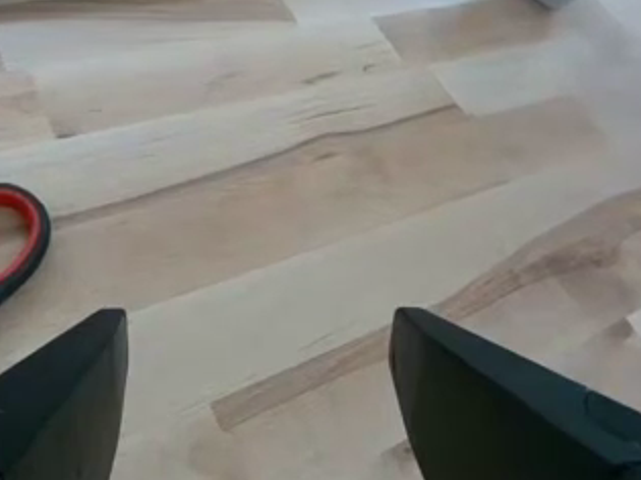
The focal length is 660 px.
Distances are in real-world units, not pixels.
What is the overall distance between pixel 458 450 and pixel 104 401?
0.047m

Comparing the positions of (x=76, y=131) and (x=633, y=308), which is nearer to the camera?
(x=76, y=131)

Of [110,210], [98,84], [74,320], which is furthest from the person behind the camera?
[98,84]

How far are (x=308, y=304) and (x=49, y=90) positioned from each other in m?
0.154

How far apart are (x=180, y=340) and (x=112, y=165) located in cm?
8.6

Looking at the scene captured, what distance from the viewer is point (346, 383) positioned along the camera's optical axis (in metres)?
0.278

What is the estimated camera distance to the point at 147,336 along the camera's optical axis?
250 millimetres

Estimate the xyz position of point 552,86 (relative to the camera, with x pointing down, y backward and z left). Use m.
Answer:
(-0.100, -0.456, -0.148)

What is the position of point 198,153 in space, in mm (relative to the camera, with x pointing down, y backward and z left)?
(-41, -307, 58)

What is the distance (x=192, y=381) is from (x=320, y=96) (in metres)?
0.181

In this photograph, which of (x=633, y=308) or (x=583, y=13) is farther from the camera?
(x=583, y=13)

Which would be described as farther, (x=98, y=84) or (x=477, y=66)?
(x=477, y=66)

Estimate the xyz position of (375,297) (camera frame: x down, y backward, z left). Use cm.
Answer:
(2.6, -30.7, -2.3)

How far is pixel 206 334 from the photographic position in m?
0.261

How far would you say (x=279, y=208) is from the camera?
310mm

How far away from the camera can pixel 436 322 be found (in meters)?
0.104

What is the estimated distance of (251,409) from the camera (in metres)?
0.253

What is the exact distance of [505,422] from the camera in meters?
0.080

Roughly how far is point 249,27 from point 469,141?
5.53 inches

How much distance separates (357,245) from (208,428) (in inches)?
4.59

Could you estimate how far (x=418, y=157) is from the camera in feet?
1.207

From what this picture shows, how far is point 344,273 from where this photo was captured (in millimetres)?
307

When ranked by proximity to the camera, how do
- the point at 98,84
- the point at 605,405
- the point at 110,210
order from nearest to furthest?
the point at 605,405
the point at 110,210
the point at 98,84
